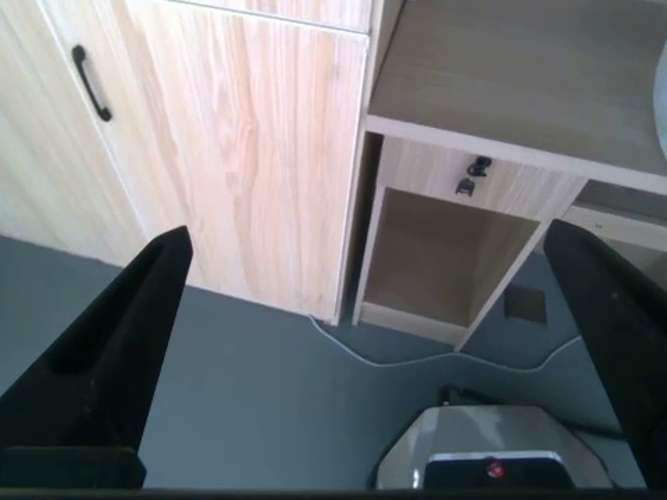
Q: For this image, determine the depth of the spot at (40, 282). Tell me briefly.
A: It's 139.8 centimetres away.
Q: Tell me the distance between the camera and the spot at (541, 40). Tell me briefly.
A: It's 74.7 centimetres away.
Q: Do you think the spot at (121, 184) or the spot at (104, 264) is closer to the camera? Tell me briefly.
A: It looks like the spot at (121, 184) is nearer.
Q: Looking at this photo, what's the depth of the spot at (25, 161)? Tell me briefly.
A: Close to 97.9 centimetres.
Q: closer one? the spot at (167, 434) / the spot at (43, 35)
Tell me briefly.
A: The spot at (43, 35) is nearer.
